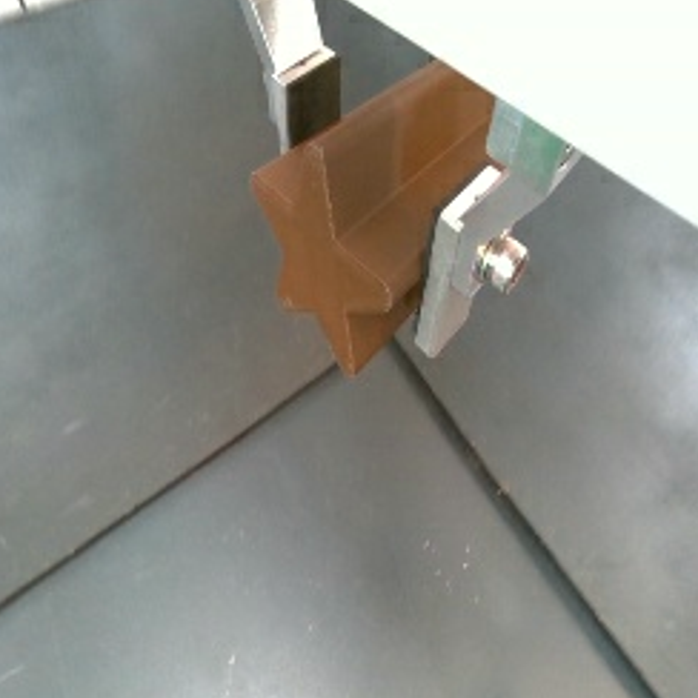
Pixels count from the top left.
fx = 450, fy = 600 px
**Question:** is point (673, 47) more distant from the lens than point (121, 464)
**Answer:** No

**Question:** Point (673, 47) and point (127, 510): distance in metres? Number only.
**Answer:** 0.291

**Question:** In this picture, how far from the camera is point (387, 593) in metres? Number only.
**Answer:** 0.259

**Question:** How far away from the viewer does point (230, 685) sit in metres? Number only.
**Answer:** 0.235

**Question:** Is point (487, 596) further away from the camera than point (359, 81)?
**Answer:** No

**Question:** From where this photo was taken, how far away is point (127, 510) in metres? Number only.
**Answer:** 0.266

